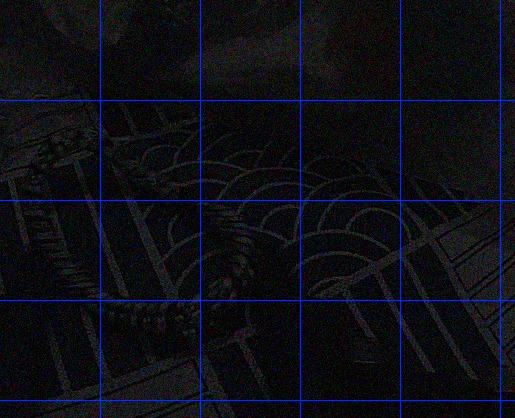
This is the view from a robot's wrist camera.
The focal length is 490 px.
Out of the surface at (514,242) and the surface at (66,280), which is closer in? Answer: The surface at (66,280)
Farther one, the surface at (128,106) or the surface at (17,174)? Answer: The surface at (128,106)
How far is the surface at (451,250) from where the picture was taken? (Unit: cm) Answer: 14 centimetres
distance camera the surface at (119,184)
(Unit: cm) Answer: 14 centimetres
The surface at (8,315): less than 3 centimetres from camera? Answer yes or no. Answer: No
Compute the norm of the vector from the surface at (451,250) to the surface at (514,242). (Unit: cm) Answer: 3 centimetres
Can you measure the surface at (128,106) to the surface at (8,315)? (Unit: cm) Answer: 10 centimetres
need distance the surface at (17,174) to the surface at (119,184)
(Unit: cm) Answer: 3 centimetres
